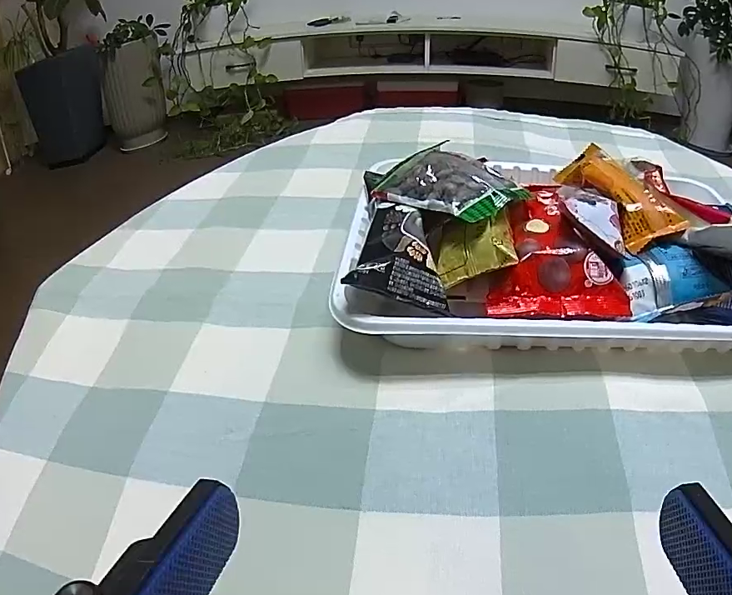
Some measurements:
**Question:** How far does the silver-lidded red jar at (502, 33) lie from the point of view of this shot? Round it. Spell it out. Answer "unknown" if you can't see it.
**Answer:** unknown

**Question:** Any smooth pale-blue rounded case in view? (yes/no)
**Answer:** No

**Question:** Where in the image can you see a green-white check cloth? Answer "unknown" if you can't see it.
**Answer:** (380, 439)

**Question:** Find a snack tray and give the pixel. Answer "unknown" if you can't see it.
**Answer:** (571, 340)

